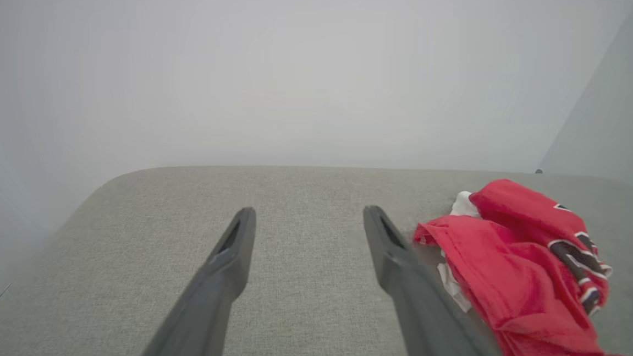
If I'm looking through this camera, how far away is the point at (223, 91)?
57.3 centimeters
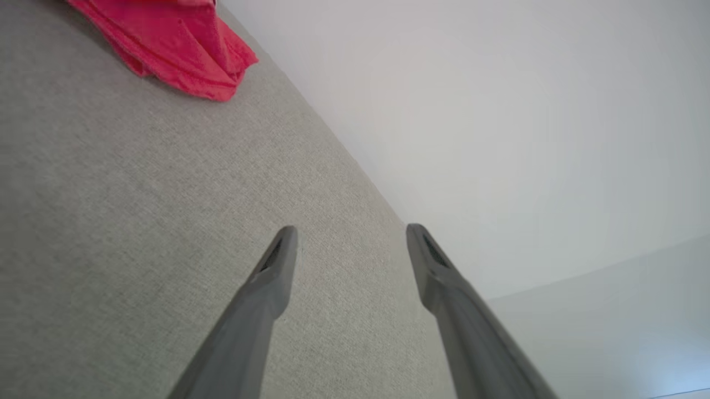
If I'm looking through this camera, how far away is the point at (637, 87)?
47.5 centimeters
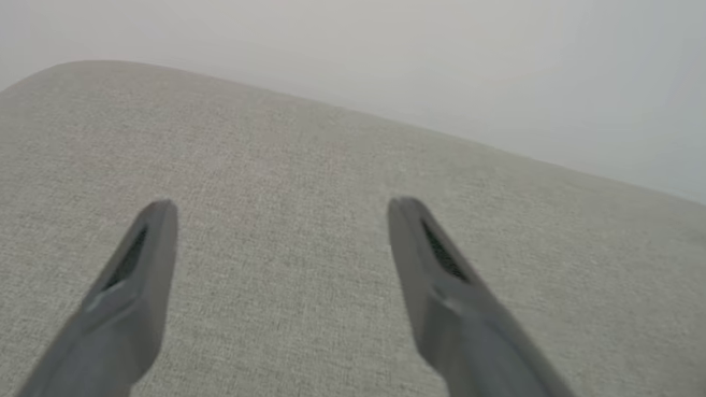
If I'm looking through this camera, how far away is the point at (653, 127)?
69.3 centimeters
